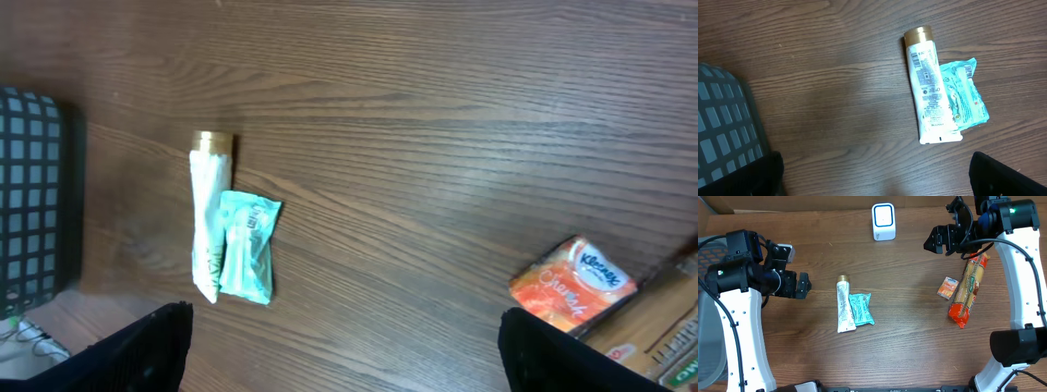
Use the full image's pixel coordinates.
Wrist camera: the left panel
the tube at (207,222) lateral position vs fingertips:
Left: 16.8 cm
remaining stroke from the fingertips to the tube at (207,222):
29.9 cm
